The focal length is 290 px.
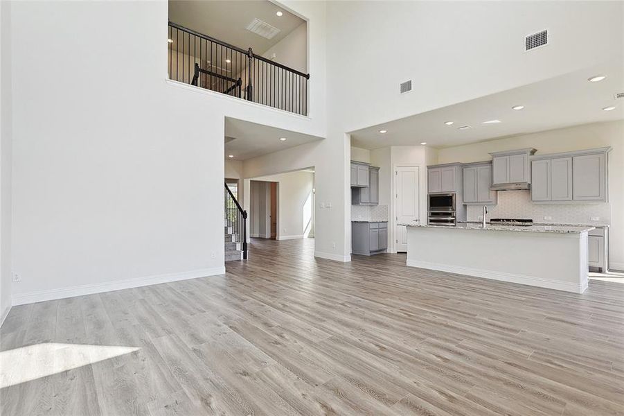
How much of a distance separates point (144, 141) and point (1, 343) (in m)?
2.98

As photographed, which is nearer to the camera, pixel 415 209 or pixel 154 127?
pixel 154 127

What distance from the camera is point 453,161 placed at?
26.8 ft

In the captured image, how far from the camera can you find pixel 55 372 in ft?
6.91

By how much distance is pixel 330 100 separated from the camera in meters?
7.14

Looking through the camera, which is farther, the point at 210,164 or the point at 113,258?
the point at 210,164

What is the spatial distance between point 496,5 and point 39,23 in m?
6.31

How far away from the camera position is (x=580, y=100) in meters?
4.67

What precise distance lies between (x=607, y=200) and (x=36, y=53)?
32.2 feet

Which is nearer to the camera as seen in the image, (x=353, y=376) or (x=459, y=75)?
(x=353, y=376)

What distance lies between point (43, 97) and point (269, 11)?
5467mm

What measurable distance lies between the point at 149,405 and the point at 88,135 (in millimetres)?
3870

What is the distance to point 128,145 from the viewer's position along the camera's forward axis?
4.40 m

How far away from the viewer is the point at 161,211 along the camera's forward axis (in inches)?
185

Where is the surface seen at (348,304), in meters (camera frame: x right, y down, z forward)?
(0.45, 1.20, 3.61)

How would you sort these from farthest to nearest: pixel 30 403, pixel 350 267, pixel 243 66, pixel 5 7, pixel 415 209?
pixel 243 66, pixel 415 209, pixel 350 267, pixel 5 7, pixel 30 403

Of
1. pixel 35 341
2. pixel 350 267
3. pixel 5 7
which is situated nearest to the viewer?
pixel 35 341

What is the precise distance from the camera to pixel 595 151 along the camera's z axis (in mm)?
5703

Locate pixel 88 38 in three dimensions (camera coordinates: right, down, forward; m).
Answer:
(-3.15, -2.39, 4.12)

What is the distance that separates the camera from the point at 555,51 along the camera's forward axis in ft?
12.5

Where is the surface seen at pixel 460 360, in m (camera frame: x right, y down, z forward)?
(1.15, 1.18, 2.26)

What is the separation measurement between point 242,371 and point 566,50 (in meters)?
5.20

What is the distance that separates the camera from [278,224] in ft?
39.1
